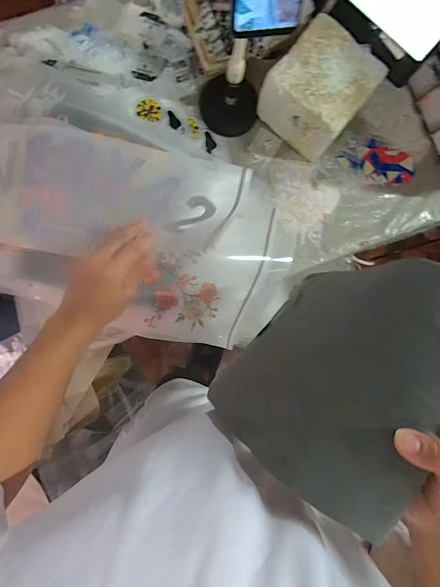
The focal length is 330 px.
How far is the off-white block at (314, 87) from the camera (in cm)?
54.3
